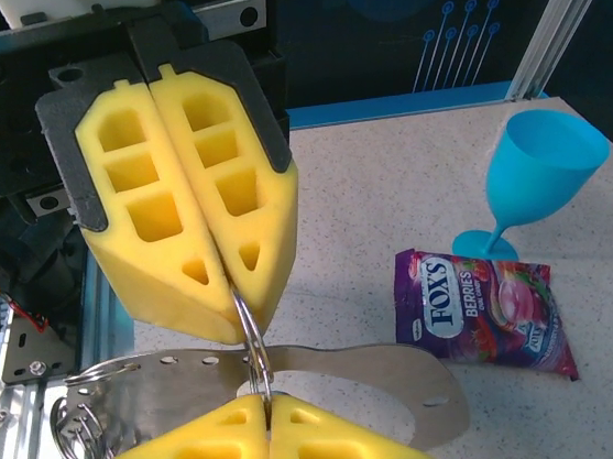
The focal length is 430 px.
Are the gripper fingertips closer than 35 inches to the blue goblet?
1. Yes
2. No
1
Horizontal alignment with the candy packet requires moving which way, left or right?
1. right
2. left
1
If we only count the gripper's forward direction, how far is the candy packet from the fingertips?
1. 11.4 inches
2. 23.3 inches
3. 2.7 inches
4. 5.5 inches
1
